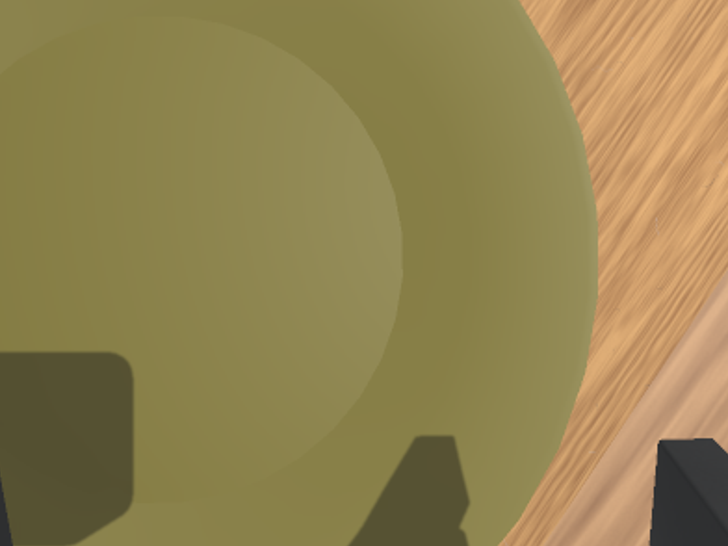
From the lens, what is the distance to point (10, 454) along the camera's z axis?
0.221 metres

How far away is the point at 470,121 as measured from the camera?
20.9 centimetres

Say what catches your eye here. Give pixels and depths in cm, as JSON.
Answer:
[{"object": "plate", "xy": [153, 247], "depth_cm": 22.0}]

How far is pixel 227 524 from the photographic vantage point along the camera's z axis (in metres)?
0.217

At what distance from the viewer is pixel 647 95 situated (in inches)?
8.70

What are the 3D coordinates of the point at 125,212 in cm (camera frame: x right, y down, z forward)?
(-7.2, -1.8, 22.0)

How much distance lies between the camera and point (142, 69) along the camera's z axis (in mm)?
220

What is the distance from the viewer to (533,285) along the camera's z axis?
204 mm

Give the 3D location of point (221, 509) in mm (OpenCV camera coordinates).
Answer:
(-42, 71, 218)

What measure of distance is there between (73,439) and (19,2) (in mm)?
132

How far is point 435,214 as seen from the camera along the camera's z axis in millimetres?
215

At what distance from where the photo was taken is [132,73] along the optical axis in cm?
22.0
